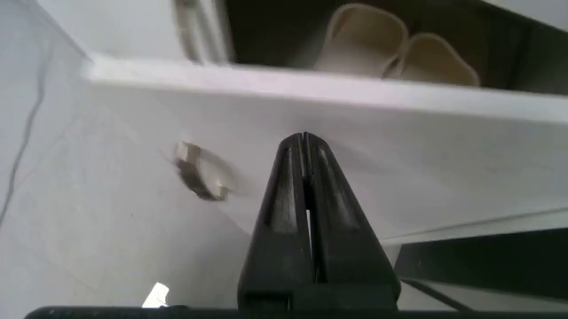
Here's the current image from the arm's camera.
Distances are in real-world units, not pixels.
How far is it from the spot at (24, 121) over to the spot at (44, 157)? Approx. 6.8 in
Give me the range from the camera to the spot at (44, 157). Approx. 38.6 in
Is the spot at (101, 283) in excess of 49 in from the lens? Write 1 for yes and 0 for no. 0
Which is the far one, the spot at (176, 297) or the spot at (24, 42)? The spot at (24, 42)
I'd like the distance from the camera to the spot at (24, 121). Approx. 40.4 in
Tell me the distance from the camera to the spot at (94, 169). Approx. 37.7 in
